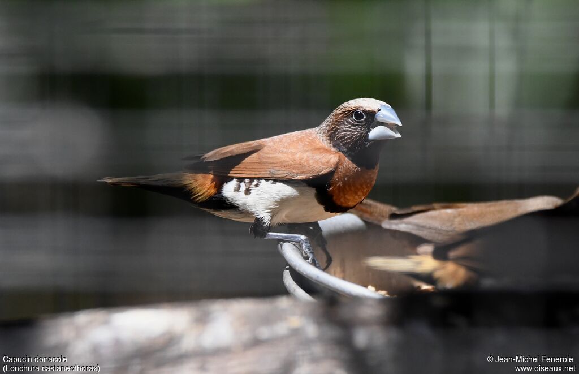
Prompt: Checking: how far is the bird seen at (x=287, y=170) from pixel (x=225, y=60)? Use millimeters.
Response: approx 46 mm

Prompt: Distance of the bird seen at (x=287, y=170) from the lens? Use millimeters.
Response: Maybe 286 mm.

Prompt: how far apart pixel (x=427, y=268) and pixel (x=569, y=262)
Use millimeters.
Response: I'd say 49 mm.

Prompt: Judge whether pixel (x=154, y=160) lies more than 190 mm away from the camera. (yes/no)
Response: Yes

